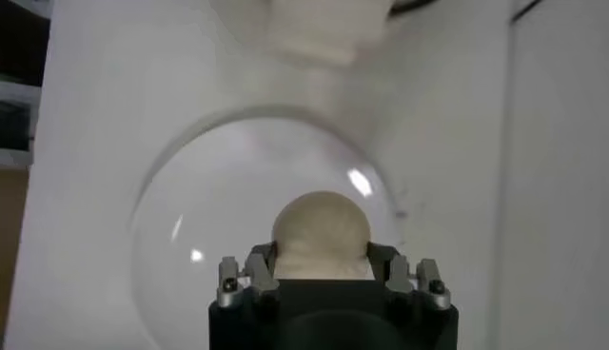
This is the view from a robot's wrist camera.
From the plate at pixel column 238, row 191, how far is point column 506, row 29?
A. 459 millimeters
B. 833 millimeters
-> A.
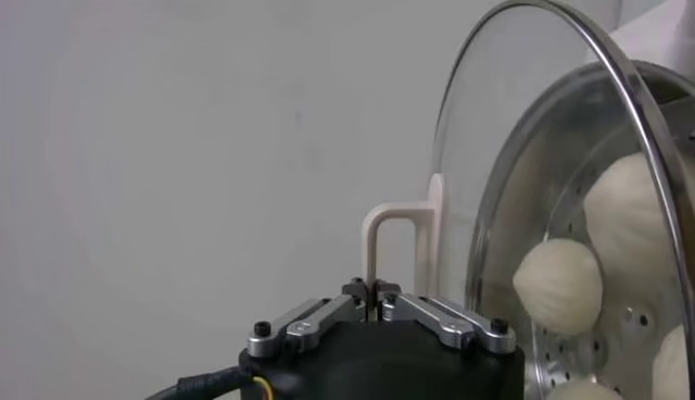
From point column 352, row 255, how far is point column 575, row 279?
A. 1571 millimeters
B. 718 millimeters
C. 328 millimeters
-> C.
